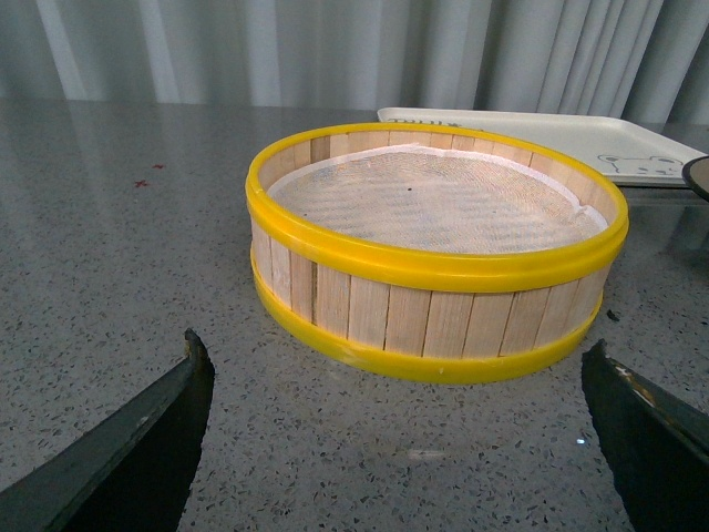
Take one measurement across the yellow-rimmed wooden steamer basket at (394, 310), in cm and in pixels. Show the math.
Physical span ≈ 17.6 cm
Edges: (252, 231), (606, 275)
Span in pixels = √((606 - 252)² + (275 - 231)²) = 357 px
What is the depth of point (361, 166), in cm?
35.1
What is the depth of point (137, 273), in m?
0.274
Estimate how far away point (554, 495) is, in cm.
15.9
